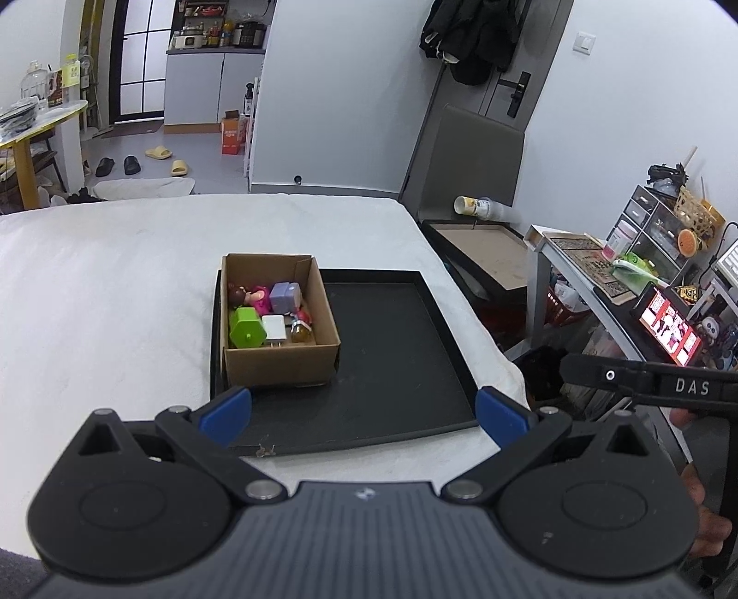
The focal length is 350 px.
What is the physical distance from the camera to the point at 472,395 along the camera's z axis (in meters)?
0.534

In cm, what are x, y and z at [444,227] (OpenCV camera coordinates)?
(24.7, -24.7, 100.6)

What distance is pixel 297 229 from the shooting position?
0.799 meters

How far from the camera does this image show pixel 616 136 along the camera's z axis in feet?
2.356

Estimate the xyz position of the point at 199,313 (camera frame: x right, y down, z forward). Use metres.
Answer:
(-0.280, 0.007, 0.545)

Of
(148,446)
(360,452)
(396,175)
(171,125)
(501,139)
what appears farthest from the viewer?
(171,125)

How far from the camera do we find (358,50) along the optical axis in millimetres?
1363

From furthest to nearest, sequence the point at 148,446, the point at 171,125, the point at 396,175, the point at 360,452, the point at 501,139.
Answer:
the point at 171,125, the point at 396,175, the point at 501,139, the point at 360,452, the point at 148,446

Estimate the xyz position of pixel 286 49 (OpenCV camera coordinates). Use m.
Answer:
(-0.374, -1.271, 1.295)

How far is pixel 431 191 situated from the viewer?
106.3 cm

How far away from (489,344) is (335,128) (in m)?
1.496

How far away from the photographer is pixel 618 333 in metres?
0.422

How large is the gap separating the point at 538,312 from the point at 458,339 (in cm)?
28.7

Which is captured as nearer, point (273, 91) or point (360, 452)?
point (360, 452)

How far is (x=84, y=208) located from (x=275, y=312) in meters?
0.690

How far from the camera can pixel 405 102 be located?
1.612 m

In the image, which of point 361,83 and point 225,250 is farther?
point 361,83

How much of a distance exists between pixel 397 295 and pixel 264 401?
0.354 meters

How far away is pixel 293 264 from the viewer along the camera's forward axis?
56.1 cm

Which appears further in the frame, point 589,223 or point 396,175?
point 396,175

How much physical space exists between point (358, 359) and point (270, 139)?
4.986 ft

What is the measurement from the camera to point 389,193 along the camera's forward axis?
2.012m

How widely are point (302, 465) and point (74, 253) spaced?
0.679 metres
